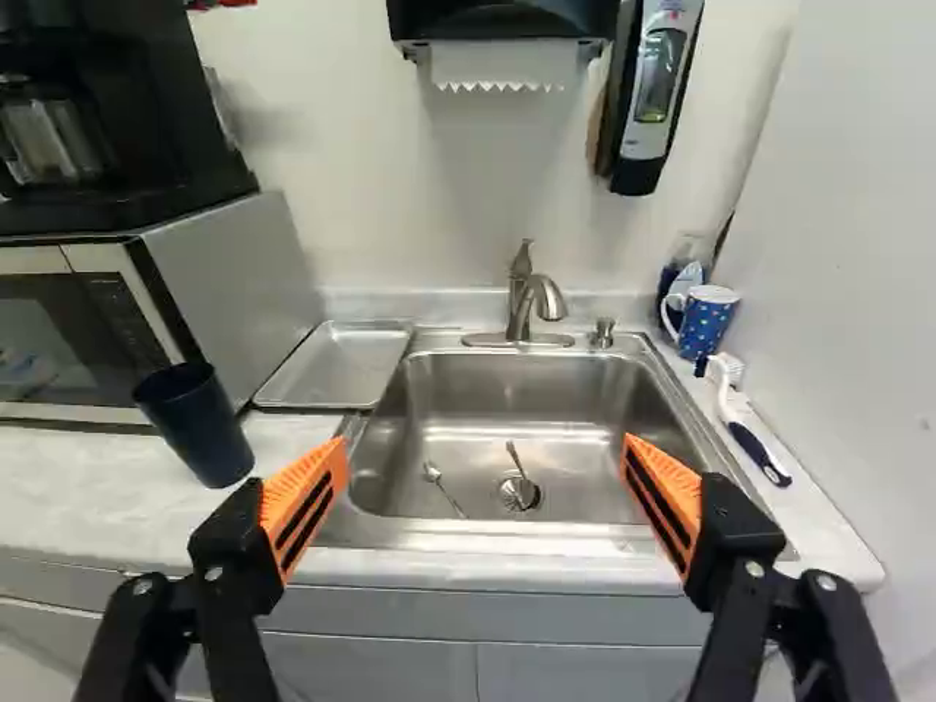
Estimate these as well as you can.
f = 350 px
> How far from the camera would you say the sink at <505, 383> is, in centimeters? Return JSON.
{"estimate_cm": 75.9}
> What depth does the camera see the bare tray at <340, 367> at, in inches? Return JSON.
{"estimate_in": 27.6}
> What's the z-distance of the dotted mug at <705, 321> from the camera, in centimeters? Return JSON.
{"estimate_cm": 64.0}
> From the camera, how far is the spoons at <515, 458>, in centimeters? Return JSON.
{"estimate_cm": 75.4}
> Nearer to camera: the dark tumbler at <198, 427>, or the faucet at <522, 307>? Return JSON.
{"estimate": "dark tumbler"}
